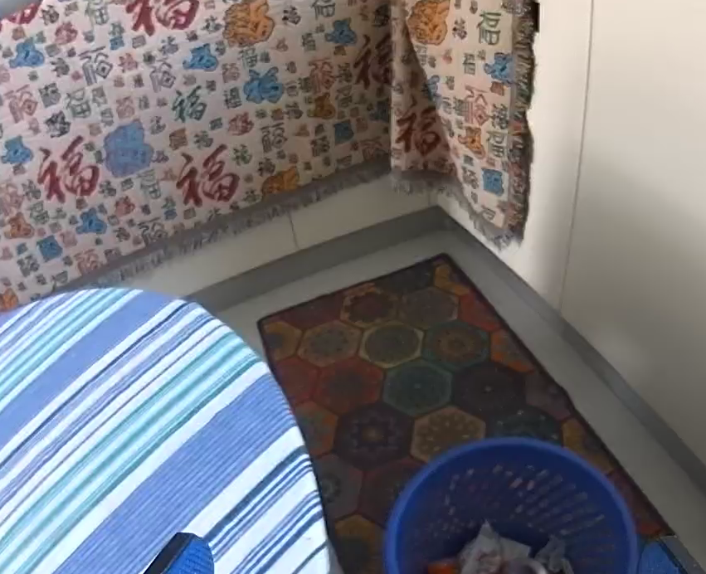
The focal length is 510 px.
How much distance separates the camera from the patterned floor mat seen at 428,359? [m] Digits only.
Answer: 0.935
Locate a printed blanket and estimate the distance from the camera (m).
Answer: 163,109, 0.751 metres
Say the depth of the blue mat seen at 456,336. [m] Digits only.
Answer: can't see any blue mat
What's the spatial distance between the striped-cloth stool seen at 55,508 and the point at 179,427? [m] Digits only.
Answer: 0.109
